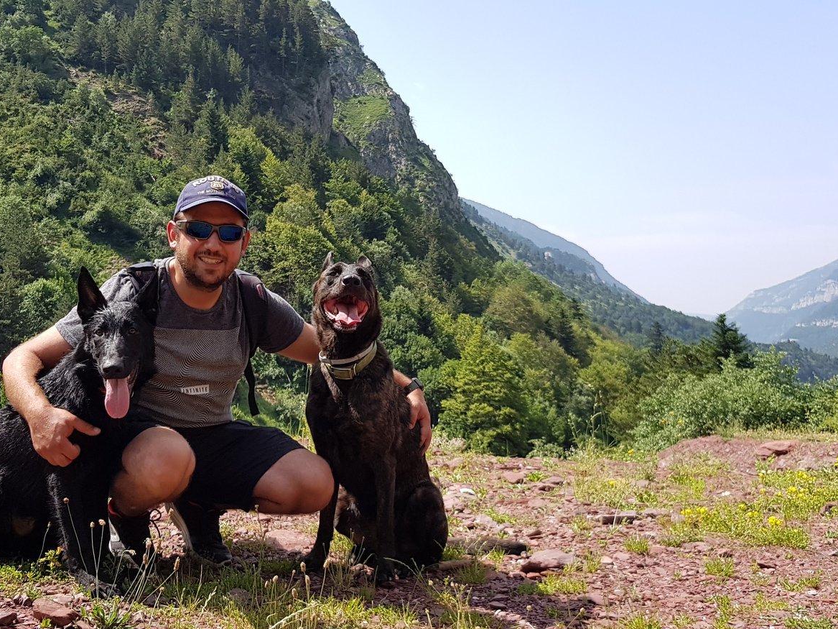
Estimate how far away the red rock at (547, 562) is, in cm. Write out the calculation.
Edge pixels: (521, 564), (574, 556)
Actual size ≈ 35.7 cm
Size in the image = √((574 − 521)² + (564 − 556)²) = 54 px
Focal length ≈ 690 px
Depth = focal length × actual size / size in the image = 690 × 35.7 / 54 = 456.2 cm
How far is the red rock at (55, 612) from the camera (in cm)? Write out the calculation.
Edge pixels: (32, 614), (80, 614)
Actual size ≈ 20.4 cm
Size in the image = 80 − 32 = 48 px
Depth = focal length × actual size / size in the image = 690 × 20.4 / 48 = 293.2 cm
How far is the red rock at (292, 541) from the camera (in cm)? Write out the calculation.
Edge pixels: (265, 532), (311, 547)
Actual size ≈ 32.9 cm
Size in the image = √((311 − 265)² + (547 − 532)²) = 48 px
Depth = focal length × actual size / size in the image = 690 × 32.9 / 48 = 472.9 cm
